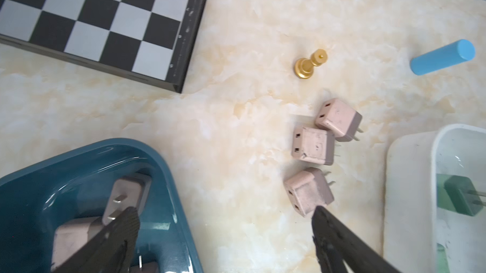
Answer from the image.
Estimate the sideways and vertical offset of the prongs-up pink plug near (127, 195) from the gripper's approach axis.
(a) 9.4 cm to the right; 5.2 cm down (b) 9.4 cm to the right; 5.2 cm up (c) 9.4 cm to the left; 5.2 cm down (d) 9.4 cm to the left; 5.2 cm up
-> (c) 9.4 cm to the left; 5.2 cm down
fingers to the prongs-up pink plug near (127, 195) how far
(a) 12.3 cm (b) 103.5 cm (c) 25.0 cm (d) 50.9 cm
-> (a) 12.3 cm
